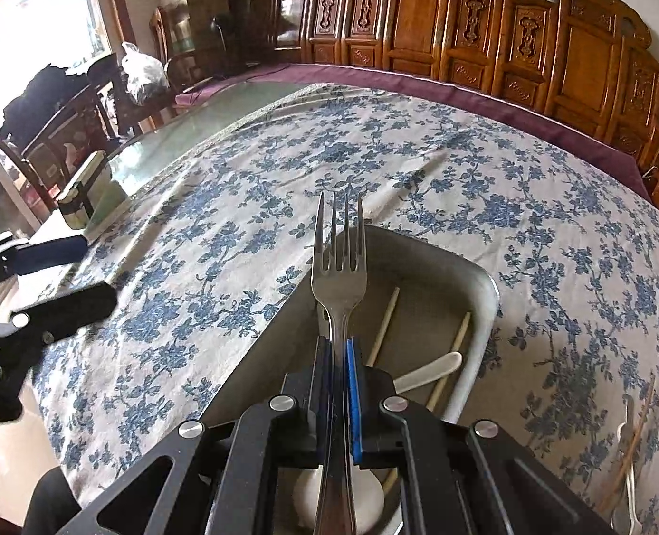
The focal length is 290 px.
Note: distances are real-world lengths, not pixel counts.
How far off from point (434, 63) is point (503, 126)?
754 mm

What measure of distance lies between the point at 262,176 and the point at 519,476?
1.276ft

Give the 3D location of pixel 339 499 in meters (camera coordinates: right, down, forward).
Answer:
(0.002, 0.071, 0.069)

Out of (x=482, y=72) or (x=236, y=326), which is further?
(x=482, y=72)

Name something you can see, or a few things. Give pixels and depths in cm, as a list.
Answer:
- metal fork (339, 281): 14.3 cm
- tray (476, 286): 18.6 cm

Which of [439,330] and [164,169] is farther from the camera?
[164,169]

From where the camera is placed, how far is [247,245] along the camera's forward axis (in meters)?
0.291

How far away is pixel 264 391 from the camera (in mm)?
184

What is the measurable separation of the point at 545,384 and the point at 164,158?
0.643m

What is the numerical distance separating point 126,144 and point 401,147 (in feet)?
2.219

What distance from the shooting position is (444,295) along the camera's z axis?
0.214m

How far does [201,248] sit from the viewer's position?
296 millimetres

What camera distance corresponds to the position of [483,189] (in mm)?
315

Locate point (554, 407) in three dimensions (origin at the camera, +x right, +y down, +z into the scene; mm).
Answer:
(174, 107, 157)

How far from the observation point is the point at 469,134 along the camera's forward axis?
0.404 m

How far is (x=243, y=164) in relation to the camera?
0.395 meters

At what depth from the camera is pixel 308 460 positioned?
65mm

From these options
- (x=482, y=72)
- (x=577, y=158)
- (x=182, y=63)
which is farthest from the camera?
(x=182, y=63)
